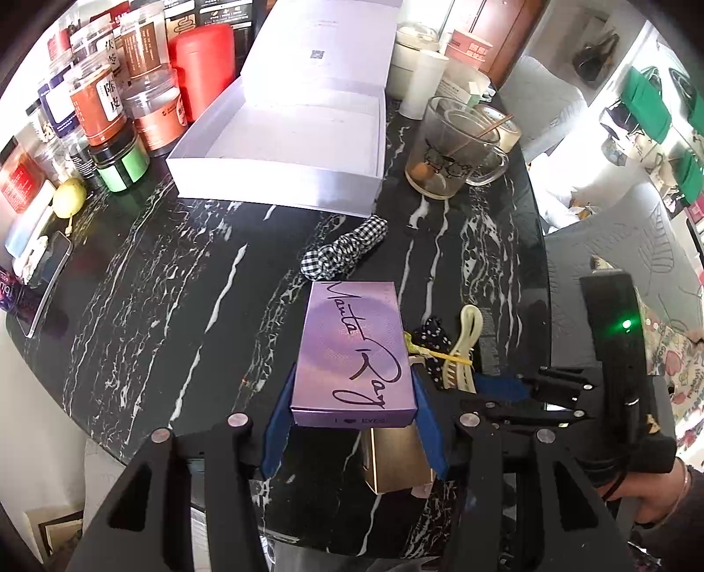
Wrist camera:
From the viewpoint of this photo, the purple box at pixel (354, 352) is 0.120 m away.
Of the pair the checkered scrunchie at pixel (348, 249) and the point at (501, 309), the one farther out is the point at (501, 309).
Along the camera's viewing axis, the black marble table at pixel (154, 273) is 0.217 m out.
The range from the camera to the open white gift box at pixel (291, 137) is 0.309 m.
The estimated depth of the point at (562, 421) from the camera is 0.105 m.
